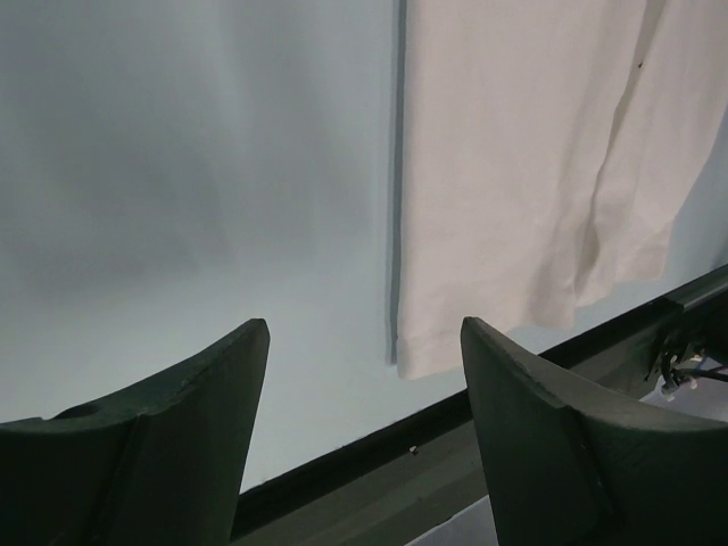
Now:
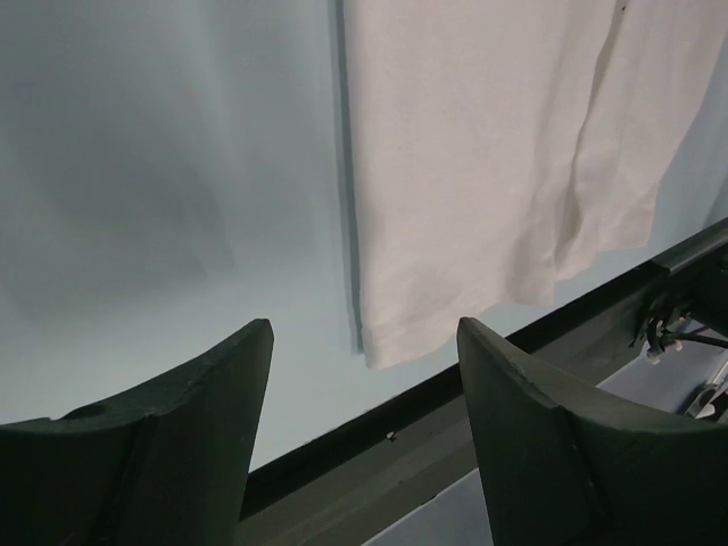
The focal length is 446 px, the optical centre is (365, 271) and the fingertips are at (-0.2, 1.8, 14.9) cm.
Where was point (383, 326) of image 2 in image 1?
[416, 338]
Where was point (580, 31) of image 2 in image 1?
[601, 84]
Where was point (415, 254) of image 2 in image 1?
[449, 272]
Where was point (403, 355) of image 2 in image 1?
[432, 367]
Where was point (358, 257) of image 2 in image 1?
[400, 270]
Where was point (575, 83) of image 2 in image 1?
[595, 129]
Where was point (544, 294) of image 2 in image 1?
[564, 317]
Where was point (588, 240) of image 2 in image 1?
[606, 270]
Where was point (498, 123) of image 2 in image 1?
[527, 161]
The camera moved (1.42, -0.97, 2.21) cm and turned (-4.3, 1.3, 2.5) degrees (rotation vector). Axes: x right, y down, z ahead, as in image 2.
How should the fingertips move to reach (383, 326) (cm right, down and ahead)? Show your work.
Match in image 1: (416, 338)
Lens distortion: small
Corrected for the turn = (416, 338) rotated by (4.3, -1.3, -2.5) degrees = (408, 302)
Parallax in x = 408 - 383 = 25 px
Pixels from centre = 408 - 365 = 43 px
Depth = (focal length * move right - pixels from centre * move ahead) / parallax = (446 * 1.42 - 43 * 2.21) / 25 = (633.32 - 95.03) / 25 = 538.29 / 25 = 21.5 cm
Right of the camera = (x - centre x) * depth / focal length = (383 - 365) * 21.5 / 446 = 0.9 cm
Down from the camera = (y - centre y) * depth / focal length = (326 - 271) * 21.5 / 446 = 2.7 cm
Offset = (right, down, depth) - fingertips = (0.9, 2.7, 21.5) - (-0.2, 1.8, 14.9) = (1.1, 0.9, 6.6) cm
Between the fingers? no
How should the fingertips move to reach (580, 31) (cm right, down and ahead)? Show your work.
Match in image 1: (601, 84)
Lens distortion: small
Corrected for the turn = (601, 84) rotated by (4.3, -1.3, -2.5) degrees = (587, 35)
Parallax in x = 587 - 580 = 7 px, too small to triangulate
Estimated depth: about 18.9 cm
Right of the camera: about 9.2 cm
Down from the camera: about -10.3 cm
Offset = (right, down, depth) - fingertips = (9.2, -10.3, 18.9) - (-0.2, 1.8, 14.9) = (9.4, -12.1, 4.0) cm
Between the fingers? no
